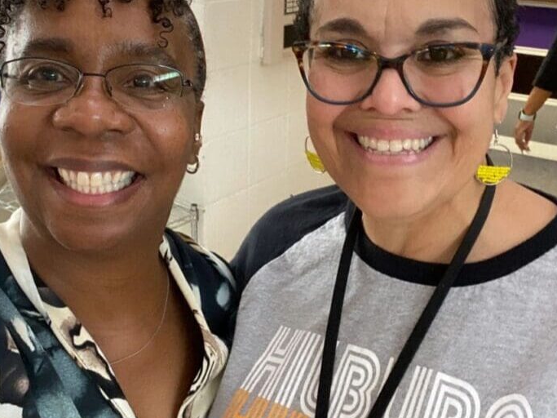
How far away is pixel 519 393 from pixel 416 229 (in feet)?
0.97

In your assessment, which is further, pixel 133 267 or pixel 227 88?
pixel 227 88

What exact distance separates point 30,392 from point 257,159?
1.98 m

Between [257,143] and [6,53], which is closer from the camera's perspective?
[6,53]

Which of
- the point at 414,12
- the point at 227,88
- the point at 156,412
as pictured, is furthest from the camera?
the point at 227,88

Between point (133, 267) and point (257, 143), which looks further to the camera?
point (257, 143)

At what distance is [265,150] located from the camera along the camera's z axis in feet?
9.54

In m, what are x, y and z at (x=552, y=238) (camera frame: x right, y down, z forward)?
(0.40, 0.04, 1.03)

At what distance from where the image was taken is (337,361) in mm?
1096

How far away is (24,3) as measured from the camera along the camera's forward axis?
1.05 metres

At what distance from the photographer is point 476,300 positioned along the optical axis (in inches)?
40.1

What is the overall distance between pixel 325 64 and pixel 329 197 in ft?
1.29

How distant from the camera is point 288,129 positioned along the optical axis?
9.86ft

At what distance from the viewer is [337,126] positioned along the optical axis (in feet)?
3.51

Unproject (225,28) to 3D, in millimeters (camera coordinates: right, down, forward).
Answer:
(-183, -627, 2518)

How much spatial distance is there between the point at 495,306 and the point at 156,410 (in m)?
0.56

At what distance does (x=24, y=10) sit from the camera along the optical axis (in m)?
1.05

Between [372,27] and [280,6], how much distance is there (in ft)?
5.70

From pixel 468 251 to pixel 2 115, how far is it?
0.71 meters

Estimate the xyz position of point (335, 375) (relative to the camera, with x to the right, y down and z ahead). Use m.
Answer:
(0.09, 0.25, 1.08)

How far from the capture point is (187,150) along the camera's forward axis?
1.14 metres

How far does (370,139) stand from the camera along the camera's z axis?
105 cm

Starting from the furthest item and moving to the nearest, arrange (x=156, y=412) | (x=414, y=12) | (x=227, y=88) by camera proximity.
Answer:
(x=227, y=88) > (x=156, y=412) > (x=414, y=12)
